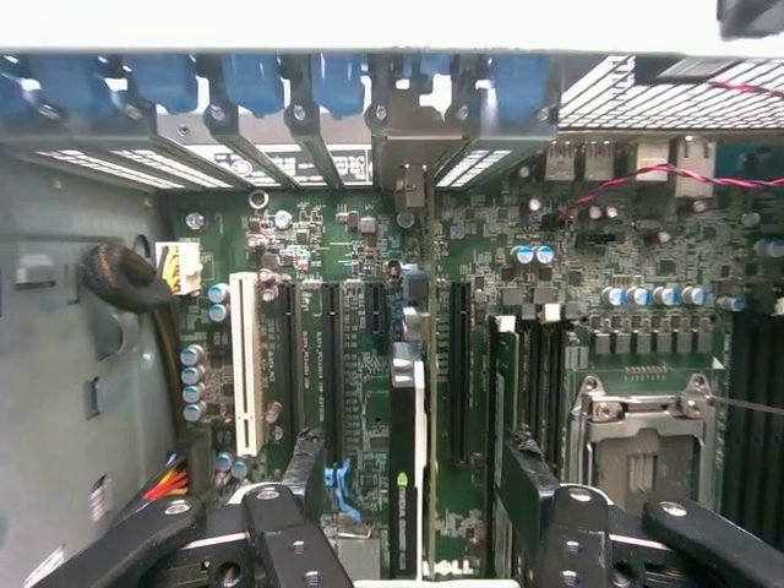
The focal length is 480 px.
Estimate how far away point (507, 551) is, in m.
0.241
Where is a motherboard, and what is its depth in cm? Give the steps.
Position in the image: (565, 317)
Edge pixels: (187, 406), (730, 335)
Span in the image = √((730 - 187)² + (406 - 335)²) = 548 px
Actual span ≈ 27.1 cm
Depth = focal length · actual span / span in the image = 480 · 27.1 / 548 = 23.7 cm
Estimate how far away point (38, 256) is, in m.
0.148
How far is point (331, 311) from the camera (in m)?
0.231
